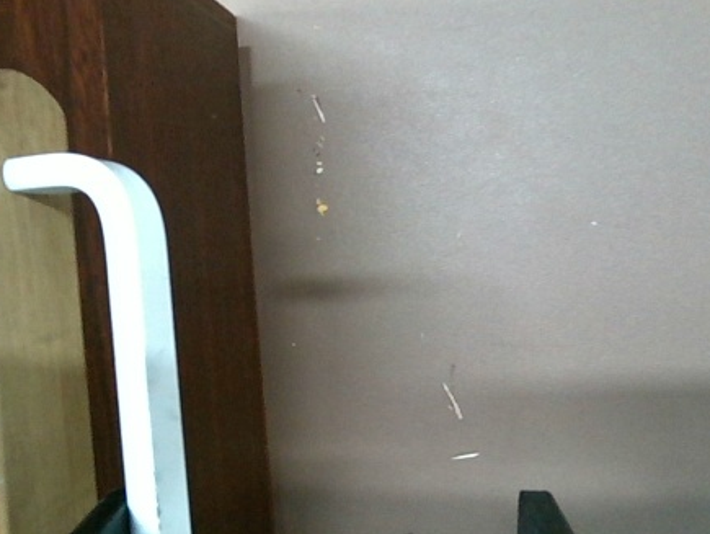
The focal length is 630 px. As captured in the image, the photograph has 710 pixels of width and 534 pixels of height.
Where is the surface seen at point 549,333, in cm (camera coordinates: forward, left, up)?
(26.0, -8.1, -2.8)

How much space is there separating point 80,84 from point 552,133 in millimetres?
176

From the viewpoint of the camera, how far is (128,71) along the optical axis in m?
0.207

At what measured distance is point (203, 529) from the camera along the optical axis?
0.231 meters

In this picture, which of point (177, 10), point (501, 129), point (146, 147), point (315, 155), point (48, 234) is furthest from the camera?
point (315, 155)

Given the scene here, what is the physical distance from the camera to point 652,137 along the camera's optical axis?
0.806 ft

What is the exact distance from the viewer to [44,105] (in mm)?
164

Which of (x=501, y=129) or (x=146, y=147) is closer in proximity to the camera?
(x=146, y=147)

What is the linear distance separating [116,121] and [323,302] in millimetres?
125

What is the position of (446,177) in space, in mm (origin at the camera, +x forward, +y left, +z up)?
(270, -39, 38)

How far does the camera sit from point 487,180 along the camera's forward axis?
26.5cm

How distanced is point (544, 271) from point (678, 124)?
0.077m

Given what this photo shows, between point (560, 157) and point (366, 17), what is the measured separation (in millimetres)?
105

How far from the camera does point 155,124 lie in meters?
0.220

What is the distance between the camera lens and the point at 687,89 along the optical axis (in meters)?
0.241

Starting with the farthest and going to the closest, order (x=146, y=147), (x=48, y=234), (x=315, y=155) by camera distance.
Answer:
(x=315, y=155) → (x=146, y=147) → (x=48, y=234)

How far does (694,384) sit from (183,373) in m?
0.196

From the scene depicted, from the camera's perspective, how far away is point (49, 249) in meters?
0.157

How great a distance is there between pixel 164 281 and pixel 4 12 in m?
0.082

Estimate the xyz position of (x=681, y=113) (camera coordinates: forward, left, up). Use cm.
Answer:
(24.2, -12.8, 6.0)

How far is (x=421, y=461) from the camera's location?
277 mm

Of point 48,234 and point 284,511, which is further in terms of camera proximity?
point 284,511

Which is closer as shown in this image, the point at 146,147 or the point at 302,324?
the point at 146,147
